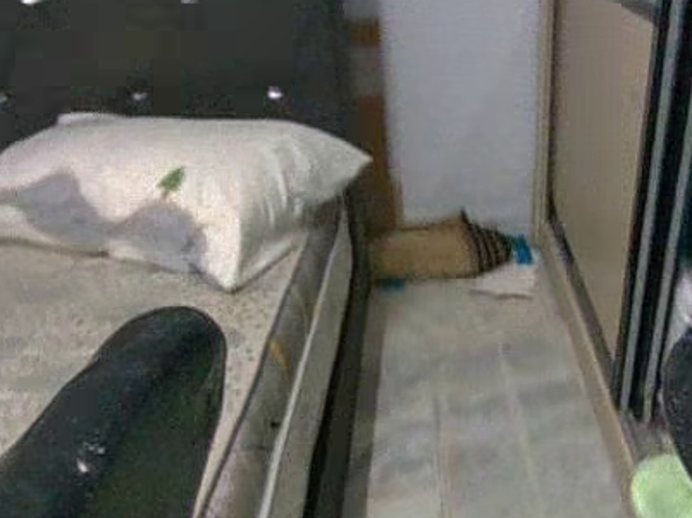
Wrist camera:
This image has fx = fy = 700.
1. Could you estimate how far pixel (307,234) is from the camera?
Approximately 45.8 inches.
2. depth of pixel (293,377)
Approximately 35.4 inches.
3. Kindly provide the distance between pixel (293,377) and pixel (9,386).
That's roughly 13.2 inches.
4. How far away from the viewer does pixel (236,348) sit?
Roughly 34.7 inches.
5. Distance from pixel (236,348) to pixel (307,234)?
It's about 12.9 inches.
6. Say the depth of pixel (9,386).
The camera is 33.9 inches from pixel (9,386).
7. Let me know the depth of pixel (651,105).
Close to 37.5 inches.
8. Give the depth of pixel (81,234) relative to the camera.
Somewhere near 46.7 inches.
